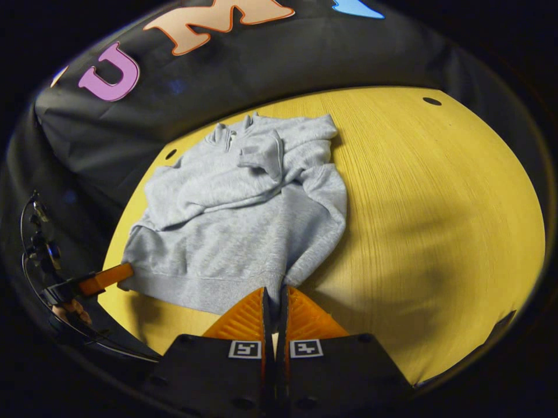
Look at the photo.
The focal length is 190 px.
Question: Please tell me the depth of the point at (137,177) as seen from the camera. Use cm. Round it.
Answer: 70

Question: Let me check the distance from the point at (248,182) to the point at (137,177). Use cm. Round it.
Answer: 78

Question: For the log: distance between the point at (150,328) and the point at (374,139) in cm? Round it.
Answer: 57

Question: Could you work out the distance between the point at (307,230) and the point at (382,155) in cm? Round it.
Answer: 20

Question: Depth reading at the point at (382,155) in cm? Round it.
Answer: 26

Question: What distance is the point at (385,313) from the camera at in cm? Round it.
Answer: 14

